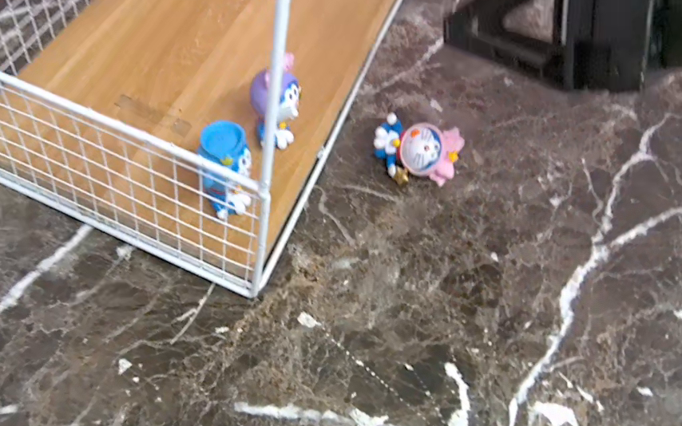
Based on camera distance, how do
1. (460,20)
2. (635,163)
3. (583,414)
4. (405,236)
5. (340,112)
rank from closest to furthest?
(583,414) → (460,20) → (405,236) → (340,112) → (635,163)

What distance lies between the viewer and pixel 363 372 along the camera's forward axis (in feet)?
0.884

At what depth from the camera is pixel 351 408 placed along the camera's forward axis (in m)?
0.258

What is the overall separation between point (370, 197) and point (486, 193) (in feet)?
0.255

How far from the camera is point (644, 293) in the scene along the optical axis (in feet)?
1.105

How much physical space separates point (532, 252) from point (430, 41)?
0.184 m

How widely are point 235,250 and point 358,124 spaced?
135mm

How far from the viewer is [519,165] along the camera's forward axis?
0.380 meters

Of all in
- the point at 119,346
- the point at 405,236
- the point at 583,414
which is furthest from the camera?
the point at 405,236

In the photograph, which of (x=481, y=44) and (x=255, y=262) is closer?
(x=255, y=262)

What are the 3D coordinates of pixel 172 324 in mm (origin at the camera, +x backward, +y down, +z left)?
(-263, 54, 87)

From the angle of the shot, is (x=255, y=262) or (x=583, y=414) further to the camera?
(x=583, y=414)

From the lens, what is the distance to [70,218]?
287mm

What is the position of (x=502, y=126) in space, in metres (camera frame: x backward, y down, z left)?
(-0.400, -0.054, -0.110)

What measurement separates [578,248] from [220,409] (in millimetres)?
236

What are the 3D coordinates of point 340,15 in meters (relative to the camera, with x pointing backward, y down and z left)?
(-0.417, -0.135, 0.004)

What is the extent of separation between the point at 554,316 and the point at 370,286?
106mm

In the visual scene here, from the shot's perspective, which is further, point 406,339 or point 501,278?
point 501,278

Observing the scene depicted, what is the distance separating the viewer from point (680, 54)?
0.259 m

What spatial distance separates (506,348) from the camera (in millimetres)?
296

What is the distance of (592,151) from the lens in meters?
0.402

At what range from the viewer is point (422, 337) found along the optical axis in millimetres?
289

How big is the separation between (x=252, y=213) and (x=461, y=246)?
0.126 metres
